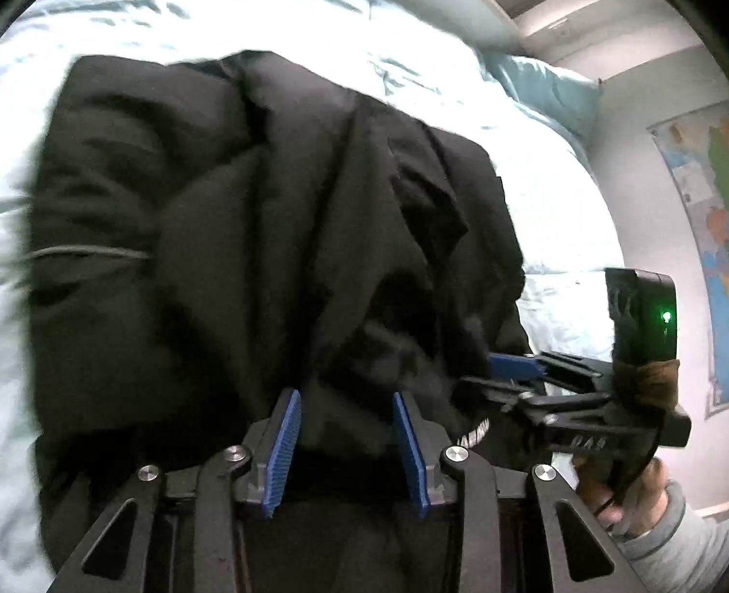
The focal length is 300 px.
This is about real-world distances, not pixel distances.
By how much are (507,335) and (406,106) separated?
0.36 meters

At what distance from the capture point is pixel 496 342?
0.794ft

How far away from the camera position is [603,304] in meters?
0.53

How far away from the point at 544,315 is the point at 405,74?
47.6cm

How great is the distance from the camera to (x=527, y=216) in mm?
495

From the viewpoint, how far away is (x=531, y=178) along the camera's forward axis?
0.52 metres

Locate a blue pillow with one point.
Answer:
[545,89]

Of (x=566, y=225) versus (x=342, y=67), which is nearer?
(x=342, y=67)

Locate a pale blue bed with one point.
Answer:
(452,59)

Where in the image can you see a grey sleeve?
[666, 535]

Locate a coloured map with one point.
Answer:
(714,205)

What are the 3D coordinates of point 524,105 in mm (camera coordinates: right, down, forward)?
(444, -533, 614)

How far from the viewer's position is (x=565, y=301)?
49.2cm

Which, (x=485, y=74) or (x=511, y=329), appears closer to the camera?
(x=511, y=329)

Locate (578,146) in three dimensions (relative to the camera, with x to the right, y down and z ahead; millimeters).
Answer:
(629, -449, 631)

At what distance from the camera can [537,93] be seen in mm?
574

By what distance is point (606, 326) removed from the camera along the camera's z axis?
1.704ft

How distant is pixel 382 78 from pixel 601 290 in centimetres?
62.1

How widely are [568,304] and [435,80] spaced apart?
500mm

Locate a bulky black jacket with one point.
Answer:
[234, 205]

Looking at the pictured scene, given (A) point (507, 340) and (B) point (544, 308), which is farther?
(B) point (544, 308)

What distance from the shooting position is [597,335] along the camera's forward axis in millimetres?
508
